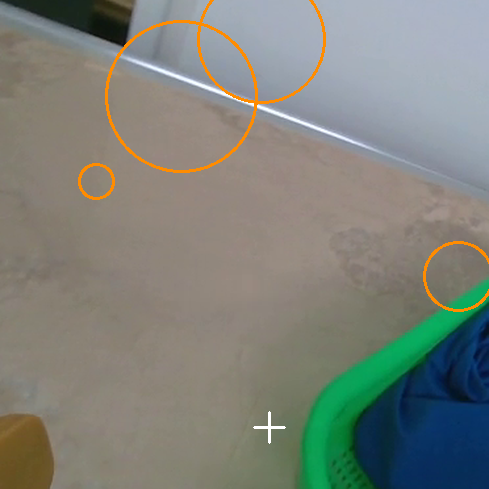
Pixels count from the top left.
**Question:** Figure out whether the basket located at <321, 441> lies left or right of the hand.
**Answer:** right

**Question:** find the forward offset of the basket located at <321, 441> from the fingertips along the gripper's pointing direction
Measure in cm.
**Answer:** around 15.5 centimetres

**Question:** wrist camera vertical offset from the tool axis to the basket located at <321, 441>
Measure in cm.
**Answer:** 16.9 centimetres down

